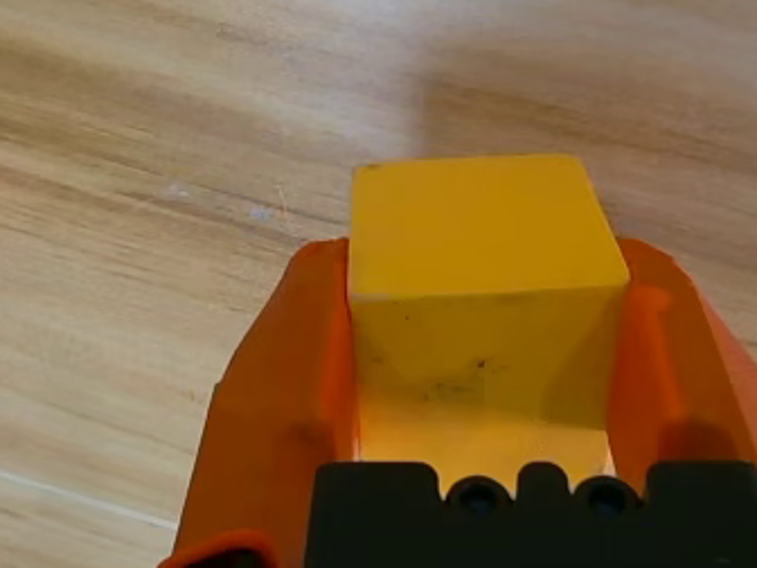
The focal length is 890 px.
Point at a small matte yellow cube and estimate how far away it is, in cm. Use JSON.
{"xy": [490, 269], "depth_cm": 12.9}
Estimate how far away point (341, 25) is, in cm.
17.1
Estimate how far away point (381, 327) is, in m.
0.128
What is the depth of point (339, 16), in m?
0.170
